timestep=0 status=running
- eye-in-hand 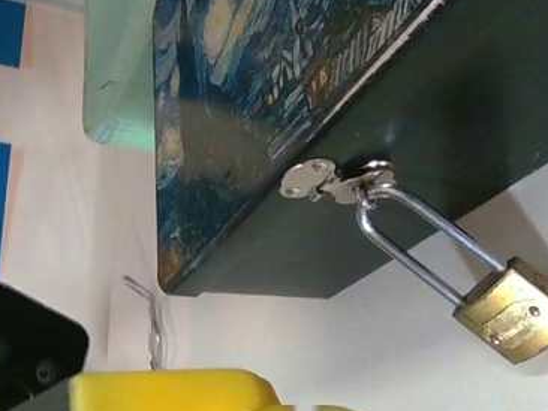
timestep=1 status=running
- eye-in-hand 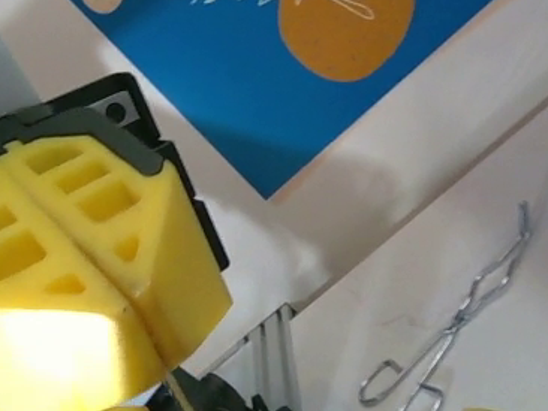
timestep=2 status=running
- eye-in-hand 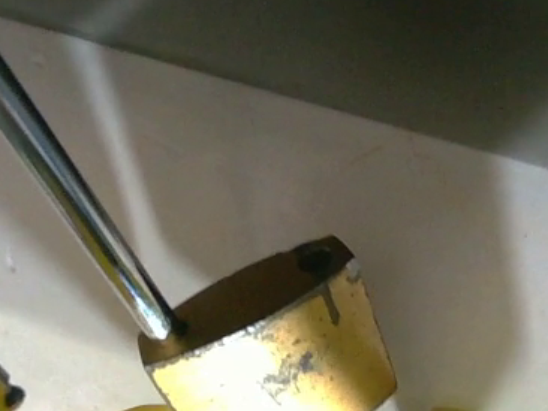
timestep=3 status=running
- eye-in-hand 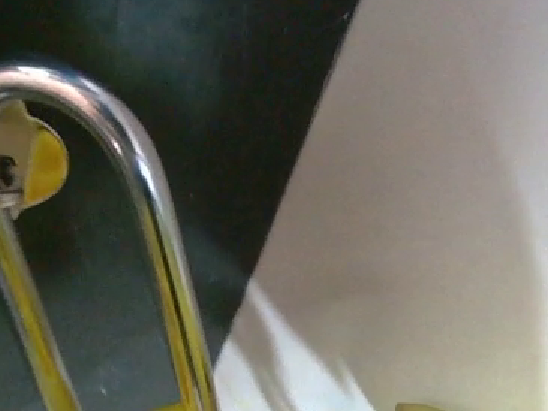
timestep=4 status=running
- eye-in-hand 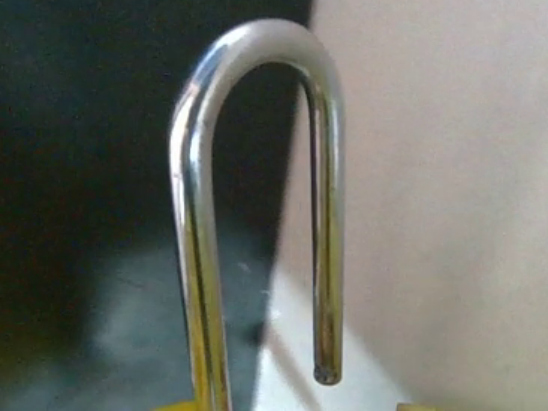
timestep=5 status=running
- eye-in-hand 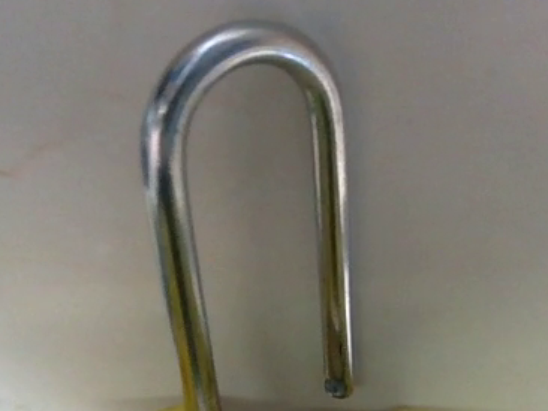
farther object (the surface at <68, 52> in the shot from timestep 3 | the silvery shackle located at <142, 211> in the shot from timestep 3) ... surface at <68, 52> in the shot from timestep 3
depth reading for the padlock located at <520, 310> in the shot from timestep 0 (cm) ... 17.0
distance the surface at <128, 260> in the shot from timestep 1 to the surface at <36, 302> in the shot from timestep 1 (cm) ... 1.6
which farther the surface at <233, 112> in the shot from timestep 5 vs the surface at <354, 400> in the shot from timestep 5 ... surface at <354, 400> in the shot from timestep 5
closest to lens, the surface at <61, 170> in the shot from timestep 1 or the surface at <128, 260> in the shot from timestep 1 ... surface at <128, 260> in the shot from timestep 1
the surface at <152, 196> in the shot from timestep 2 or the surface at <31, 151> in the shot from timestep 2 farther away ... surface at <152, 196> in the shot from timestep 2
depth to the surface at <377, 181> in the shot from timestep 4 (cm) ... 10.0
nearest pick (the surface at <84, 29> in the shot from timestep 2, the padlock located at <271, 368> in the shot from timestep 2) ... padlock located at <271, 368> in the shot from timestep 2
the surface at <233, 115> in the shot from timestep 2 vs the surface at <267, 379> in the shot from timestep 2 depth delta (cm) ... 2.6
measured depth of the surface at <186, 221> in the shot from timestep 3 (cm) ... 11.2
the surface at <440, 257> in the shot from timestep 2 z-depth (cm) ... 9.2
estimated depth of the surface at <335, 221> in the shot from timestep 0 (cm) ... 20.8
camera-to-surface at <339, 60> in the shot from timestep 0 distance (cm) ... 15.1
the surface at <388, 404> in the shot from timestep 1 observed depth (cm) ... 49.2
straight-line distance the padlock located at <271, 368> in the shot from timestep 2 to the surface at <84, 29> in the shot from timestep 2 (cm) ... 6.3
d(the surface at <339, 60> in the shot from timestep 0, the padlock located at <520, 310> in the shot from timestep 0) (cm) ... 9.0
